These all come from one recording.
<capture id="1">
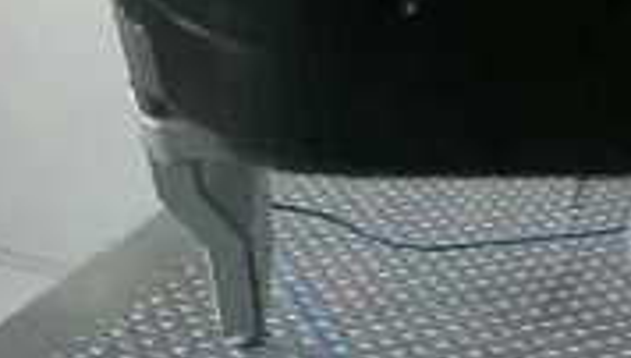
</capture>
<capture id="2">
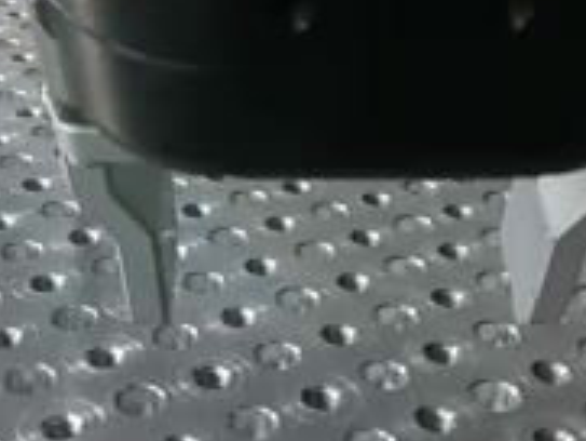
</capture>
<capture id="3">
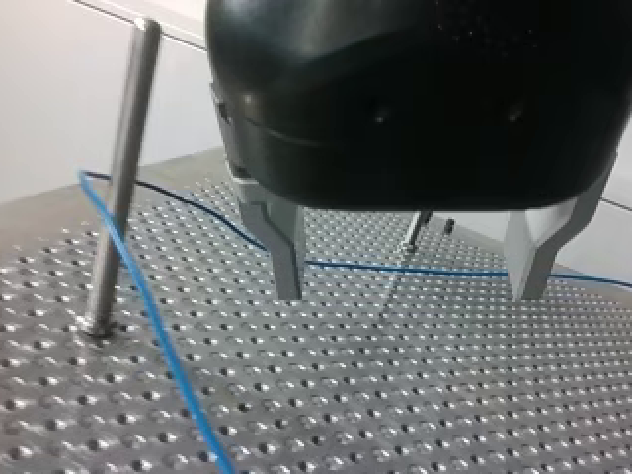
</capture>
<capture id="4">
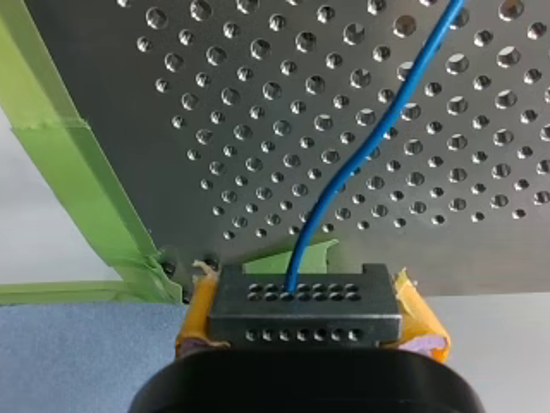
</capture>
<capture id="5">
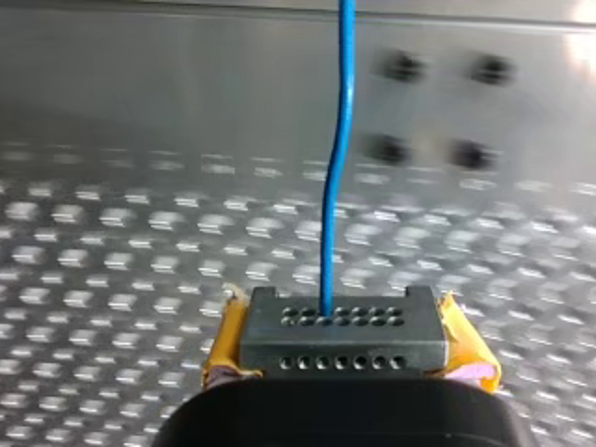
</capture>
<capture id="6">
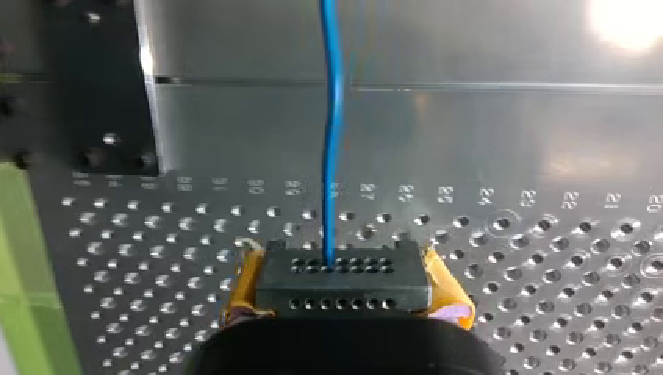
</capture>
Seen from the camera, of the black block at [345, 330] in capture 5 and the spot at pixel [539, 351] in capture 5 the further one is the spot at pixel [539, 351] in capture 5.
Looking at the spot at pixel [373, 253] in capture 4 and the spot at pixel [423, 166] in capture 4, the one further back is the spot at pixel [373, 253] in capture 4.
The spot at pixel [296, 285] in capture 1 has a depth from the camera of 26.2 inches.
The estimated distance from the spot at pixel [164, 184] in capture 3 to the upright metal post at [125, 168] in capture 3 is 10.3 inches.
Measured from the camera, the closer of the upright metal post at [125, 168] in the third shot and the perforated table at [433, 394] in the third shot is the upright metal post.
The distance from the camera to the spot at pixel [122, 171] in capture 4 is 11.3 inches.
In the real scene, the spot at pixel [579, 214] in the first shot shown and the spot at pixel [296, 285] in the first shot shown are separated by 9.1 inches, point to point.
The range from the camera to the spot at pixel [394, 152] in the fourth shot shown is 10.0 inches.
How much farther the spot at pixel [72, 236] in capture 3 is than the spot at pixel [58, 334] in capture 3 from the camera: 3.8 inches.
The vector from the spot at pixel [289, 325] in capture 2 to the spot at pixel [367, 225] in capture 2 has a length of 1.9 inches.
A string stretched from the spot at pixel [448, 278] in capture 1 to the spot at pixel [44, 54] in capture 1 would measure 49.5 inches.
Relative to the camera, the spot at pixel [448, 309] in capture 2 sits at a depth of 7.9 inches.
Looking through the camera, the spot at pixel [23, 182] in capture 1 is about 75.7 inches away.
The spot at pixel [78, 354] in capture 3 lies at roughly 11.9 inches from the camera.
